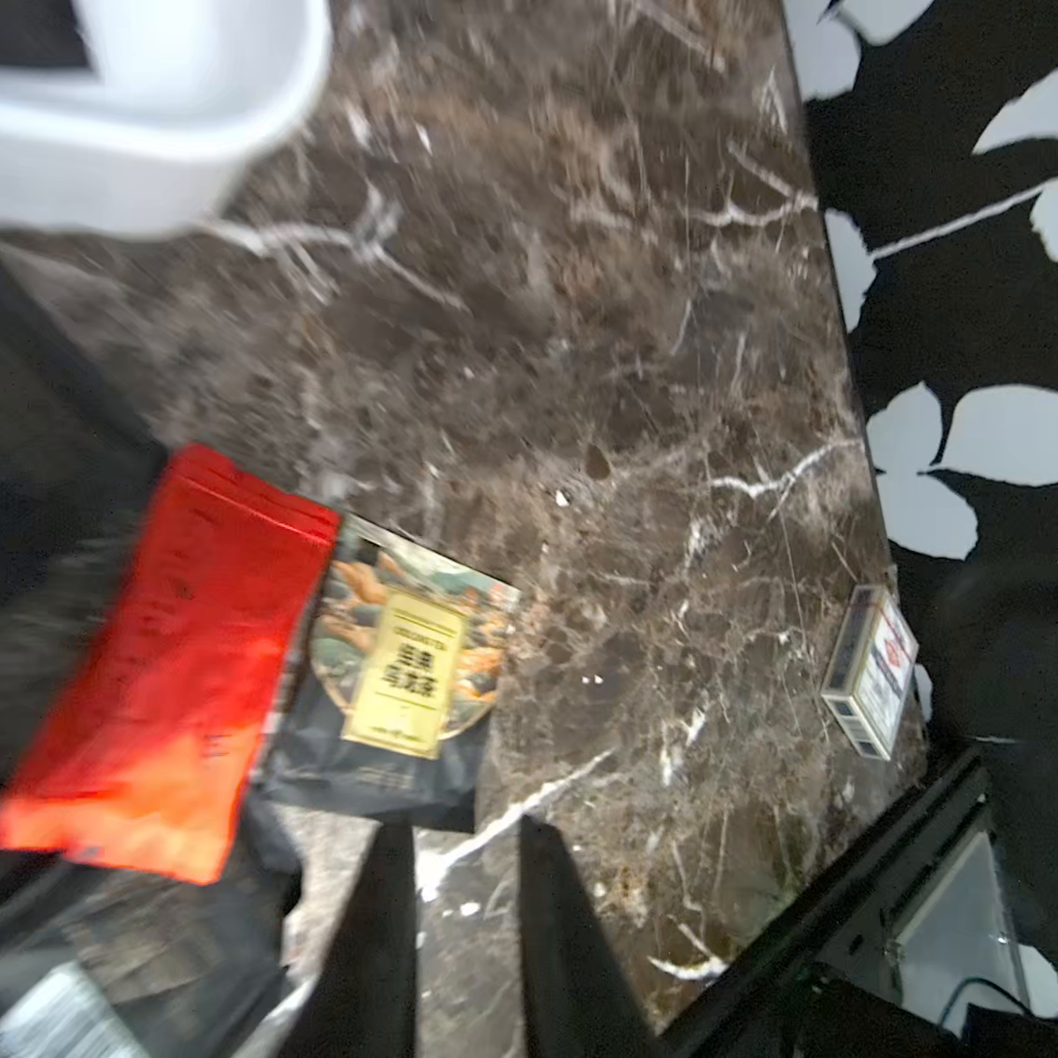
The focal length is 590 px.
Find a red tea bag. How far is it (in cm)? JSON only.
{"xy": [175, 676], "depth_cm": 16.4}
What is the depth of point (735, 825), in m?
0.315
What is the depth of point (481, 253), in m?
0.266
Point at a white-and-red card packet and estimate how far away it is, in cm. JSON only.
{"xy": [871, 672], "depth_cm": 37.9}
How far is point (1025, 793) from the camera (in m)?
0.487
